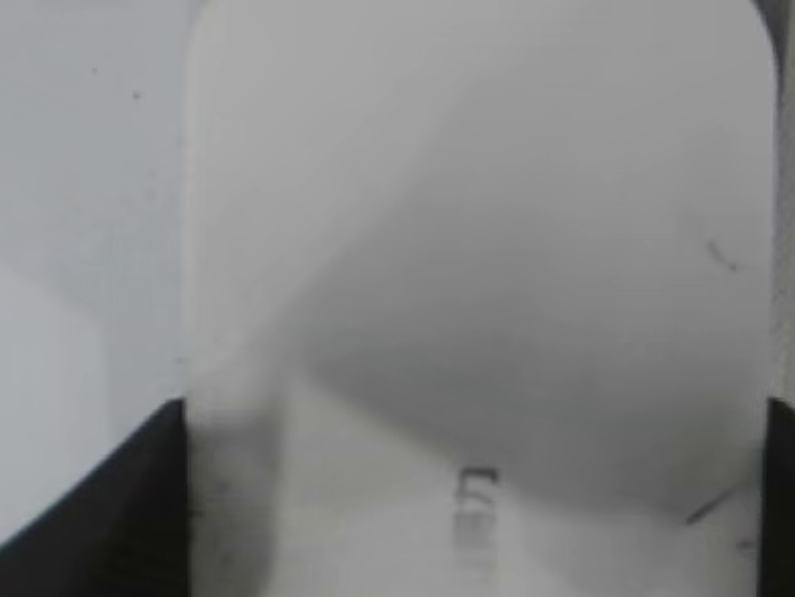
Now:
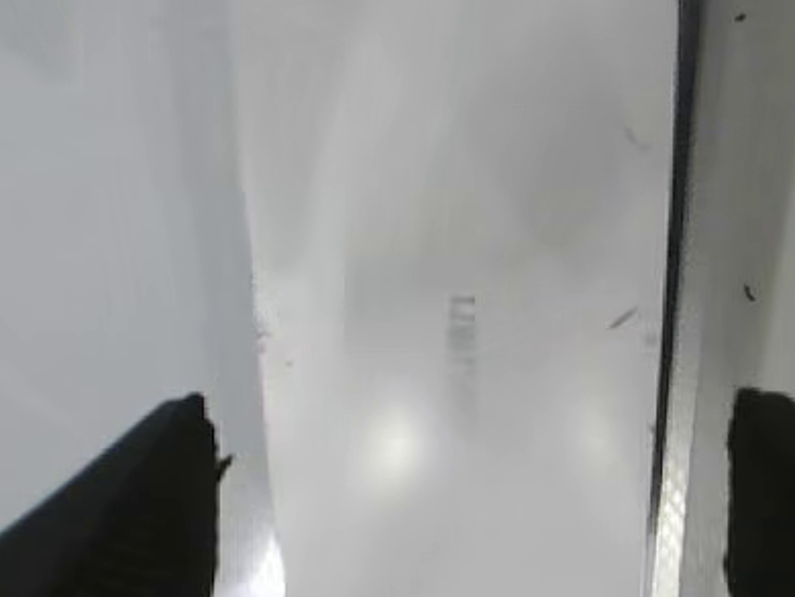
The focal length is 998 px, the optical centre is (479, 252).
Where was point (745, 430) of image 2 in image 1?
on the gripper
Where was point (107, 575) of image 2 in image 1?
on the gripper
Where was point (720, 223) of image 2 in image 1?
out of view
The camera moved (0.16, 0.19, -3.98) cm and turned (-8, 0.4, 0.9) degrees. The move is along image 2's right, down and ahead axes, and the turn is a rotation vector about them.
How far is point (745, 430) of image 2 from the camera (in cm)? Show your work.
Match in image 1: it moves with the camera, so can't triangulate
Depth ≈ 11.3 cm
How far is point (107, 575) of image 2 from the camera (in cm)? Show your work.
Match in image 1: it moves with the camera, so can't triangulate
Depth ≈ 8.7 cm
